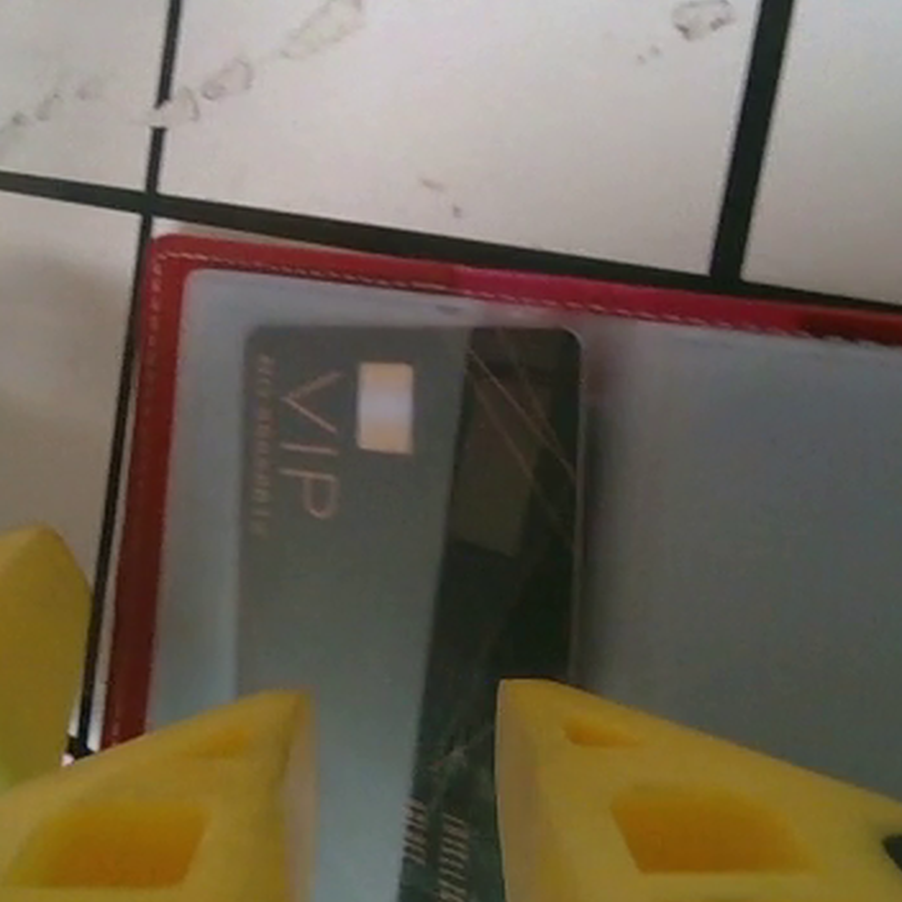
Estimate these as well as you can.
If this photo were printed on thin paper, held up to a light and viewed from the back, on which side would the card holder seen at (160, 511) be: left or right?
(a) right
(b) left
a
Compared with the left side of the image, does the right side show more or less of the card holder seen at (160, 511)?
(a) less
(b) more
a
